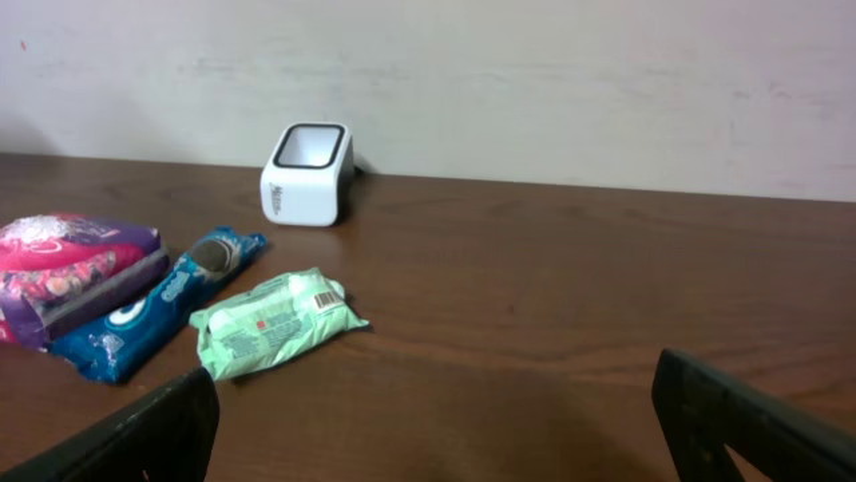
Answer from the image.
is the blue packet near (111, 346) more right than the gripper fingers Nope.
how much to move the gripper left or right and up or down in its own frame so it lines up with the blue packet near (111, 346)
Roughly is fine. Left by 22 centimeters, down by 12 centimeters.
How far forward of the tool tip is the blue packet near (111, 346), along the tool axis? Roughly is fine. About 17 centimeters.
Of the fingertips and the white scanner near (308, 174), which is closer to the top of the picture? The white scanner near (308, 174).
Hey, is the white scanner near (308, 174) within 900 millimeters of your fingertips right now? Yep.
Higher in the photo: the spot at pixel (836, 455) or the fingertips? The fingertips.
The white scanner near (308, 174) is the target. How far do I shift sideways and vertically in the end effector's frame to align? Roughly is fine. Left by 13 centimeters, down by 6 centimeters.
